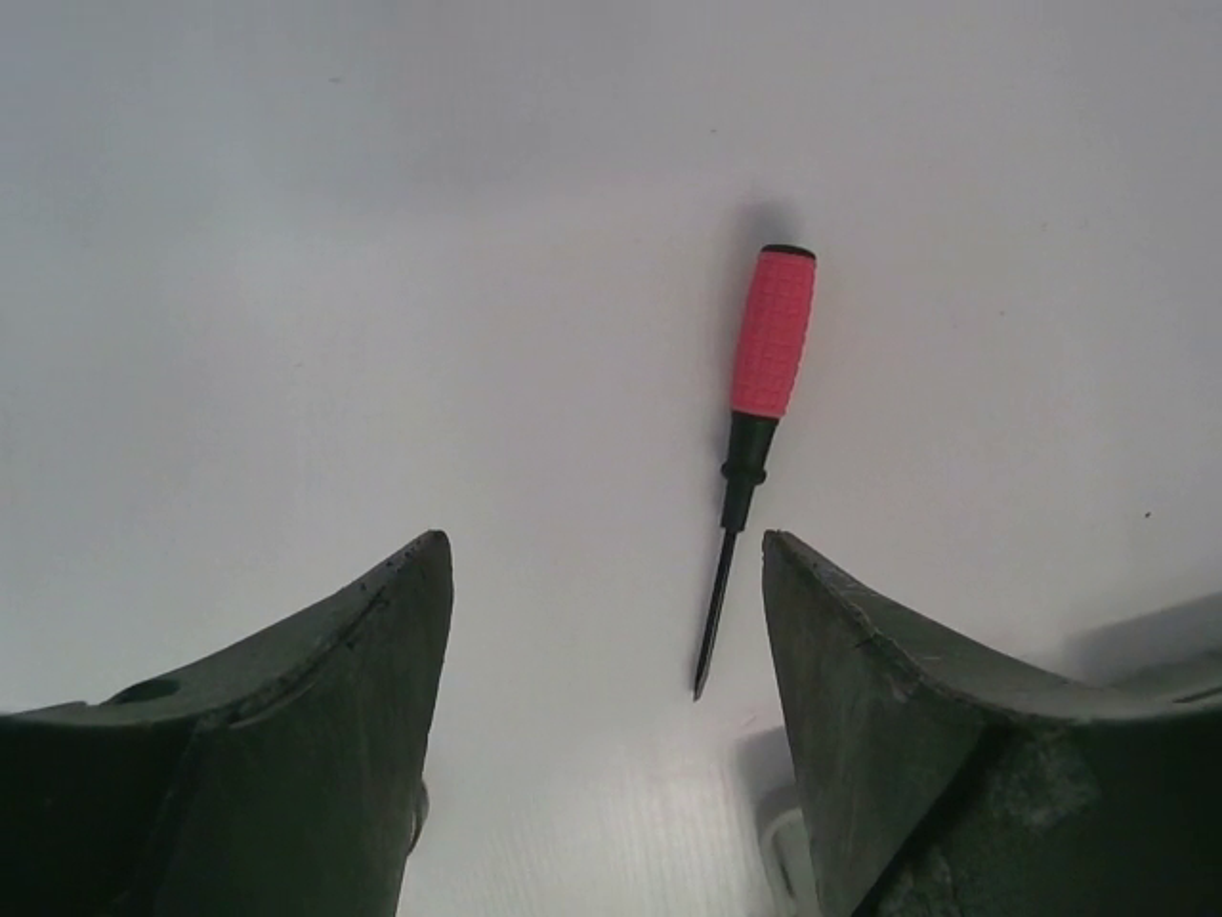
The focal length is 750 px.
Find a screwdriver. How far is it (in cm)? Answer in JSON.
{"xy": [770, 339], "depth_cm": 23.9}
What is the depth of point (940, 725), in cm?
6.9
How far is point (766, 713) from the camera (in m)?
0.278
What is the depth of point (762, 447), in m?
0.250
